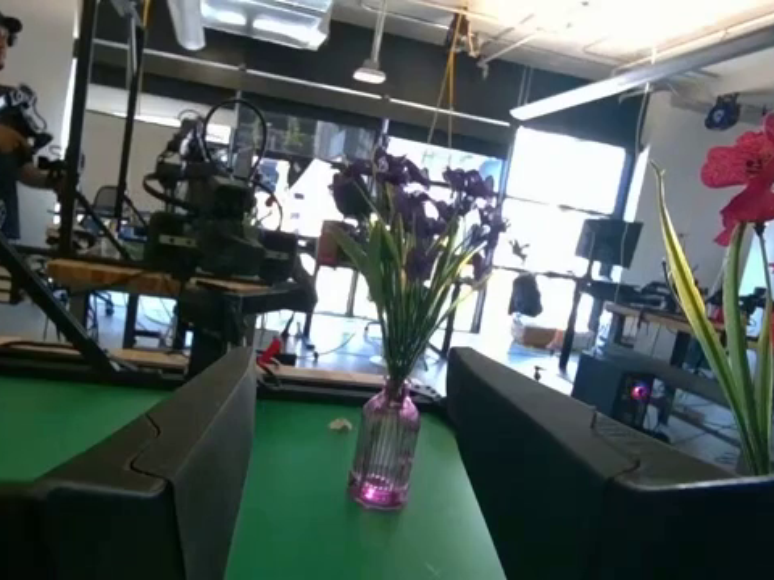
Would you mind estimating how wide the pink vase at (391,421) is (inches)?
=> Probably around 2.2in.
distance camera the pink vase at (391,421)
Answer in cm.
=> Maybe 49.9cm.
